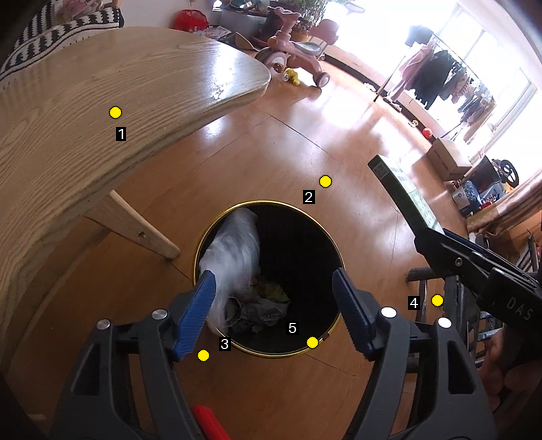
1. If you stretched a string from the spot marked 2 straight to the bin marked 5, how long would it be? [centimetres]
I get 69.3cm.
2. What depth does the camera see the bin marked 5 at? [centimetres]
Roughly 26.4cm from the viewpoint.
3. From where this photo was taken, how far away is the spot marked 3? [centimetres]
Its depth is about 40.7cm.
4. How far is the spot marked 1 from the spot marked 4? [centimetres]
~128.7cm
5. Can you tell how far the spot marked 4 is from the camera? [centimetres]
Estimated at 76.5cm.
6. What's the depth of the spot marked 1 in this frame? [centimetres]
The camera is 10.7cm from the spot marked 1.
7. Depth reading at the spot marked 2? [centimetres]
Somewhere near 84.4cm.
